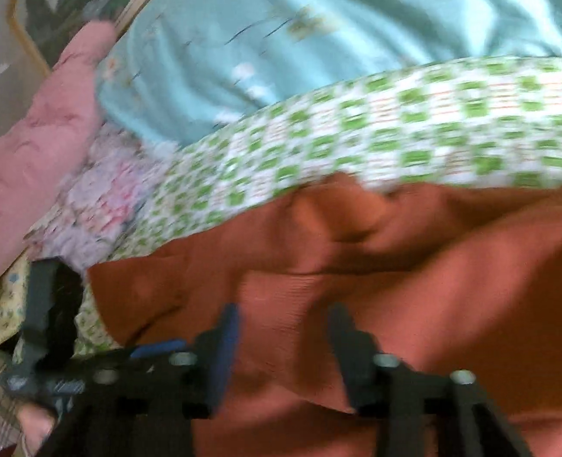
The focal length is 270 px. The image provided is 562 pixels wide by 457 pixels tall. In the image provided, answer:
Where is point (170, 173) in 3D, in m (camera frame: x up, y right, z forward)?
(0.122, -0.241, 0.541)

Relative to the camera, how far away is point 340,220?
237 mm

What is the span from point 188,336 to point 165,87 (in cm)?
45.3

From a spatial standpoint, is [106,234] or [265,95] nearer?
[265,95]

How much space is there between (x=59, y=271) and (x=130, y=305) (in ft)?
0.61

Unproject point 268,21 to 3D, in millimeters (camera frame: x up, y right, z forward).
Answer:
(291, -19, 291)

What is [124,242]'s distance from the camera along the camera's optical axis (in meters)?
0.52

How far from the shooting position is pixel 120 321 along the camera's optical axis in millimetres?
305

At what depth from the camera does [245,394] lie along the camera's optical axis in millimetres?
180

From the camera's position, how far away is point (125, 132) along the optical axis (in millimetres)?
570

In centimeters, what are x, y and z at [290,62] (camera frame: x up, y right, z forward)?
(24.5, 1.3, 33.7)

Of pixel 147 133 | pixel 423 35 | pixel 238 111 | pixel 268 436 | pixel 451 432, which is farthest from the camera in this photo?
pixel 147 133

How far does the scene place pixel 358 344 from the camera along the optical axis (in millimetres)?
85

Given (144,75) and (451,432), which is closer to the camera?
(451,432)

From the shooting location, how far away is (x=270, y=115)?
39.4 cm

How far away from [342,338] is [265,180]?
0.28 metres

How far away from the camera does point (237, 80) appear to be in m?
0.39

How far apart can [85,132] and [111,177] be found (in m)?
0.16

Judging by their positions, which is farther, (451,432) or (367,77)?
(367,77)

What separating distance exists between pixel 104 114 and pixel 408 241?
73.8 cm

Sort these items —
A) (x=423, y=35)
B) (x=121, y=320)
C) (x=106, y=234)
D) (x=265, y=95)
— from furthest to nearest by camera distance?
(x=106, y=234), (x=265, y=95), (x=121, y=320), (x=423, y=35)

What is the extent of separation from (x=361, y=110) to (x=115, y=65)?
557 mm

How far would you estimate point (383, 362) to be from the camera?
7.3 centimetres
